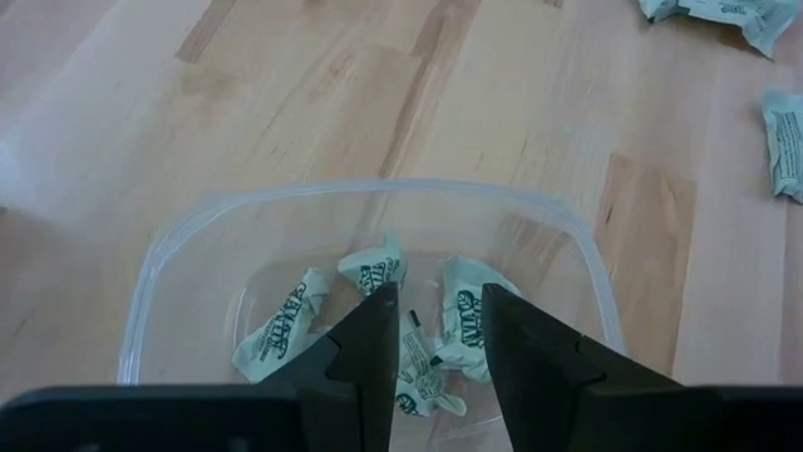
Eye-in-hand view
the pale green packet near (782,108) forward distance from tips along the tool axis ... 11.8 centimeters
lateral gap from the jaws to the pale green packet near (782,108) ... 18.2 centimeters right
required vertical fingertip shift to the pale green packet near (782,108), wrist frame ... 4.3 centimeters up
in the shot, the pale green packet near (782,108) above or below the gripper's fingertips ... above
